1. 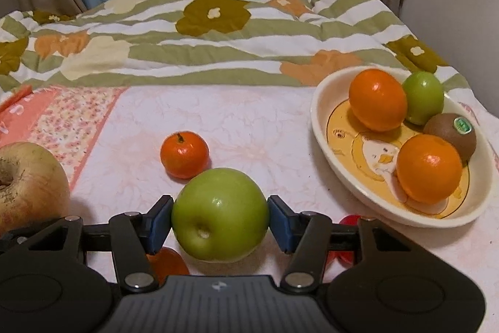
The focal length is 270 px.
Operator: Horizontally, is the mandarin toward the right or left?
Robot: Right
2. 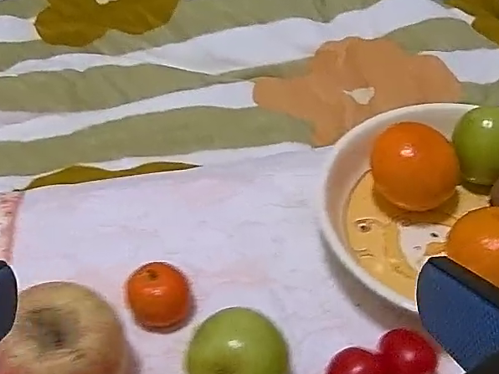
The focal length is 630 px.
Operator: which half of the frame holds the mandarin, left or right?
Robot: Left
